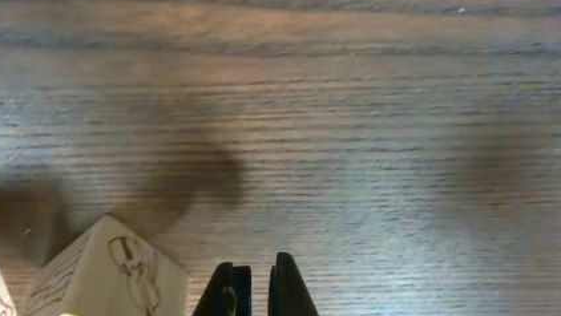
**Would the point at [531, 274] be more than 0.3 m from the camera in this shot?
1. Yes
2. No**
2. No

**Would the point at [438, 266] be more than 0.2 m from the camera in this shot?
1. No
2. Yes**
1. No

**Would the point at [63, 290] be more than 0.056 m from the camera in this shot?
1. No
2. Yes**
2. Yes

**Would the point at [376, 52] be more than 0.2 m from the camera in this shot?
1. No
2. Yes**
1. No

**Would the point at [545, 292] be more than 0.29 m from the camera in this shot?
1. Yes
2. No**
2. No

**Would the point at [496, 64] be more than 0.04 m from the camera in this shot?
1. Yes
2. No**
1. Yes

